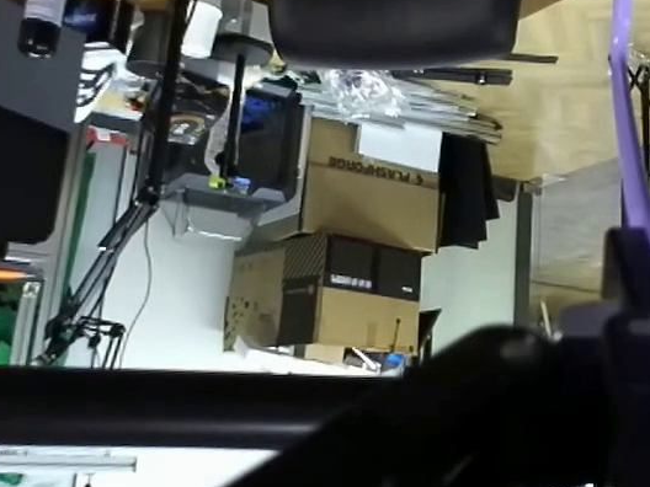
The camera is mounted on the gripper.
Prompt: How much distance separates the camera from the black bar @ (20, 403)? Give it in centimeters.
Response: Depth: 25.9 cm.

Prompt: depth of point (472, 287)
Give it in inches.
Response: Depth: 187.1 in.

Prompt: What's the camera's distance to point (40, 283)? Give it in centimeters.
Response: That's 285.1 cm.

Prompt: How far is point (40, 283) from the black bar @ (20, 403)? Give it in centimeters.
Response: It comes to 269.3 cm.

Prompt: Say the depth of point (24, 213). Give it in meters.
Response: 2.441 m, roughly.

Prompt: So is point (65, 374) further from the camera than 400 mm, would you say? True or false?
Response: false

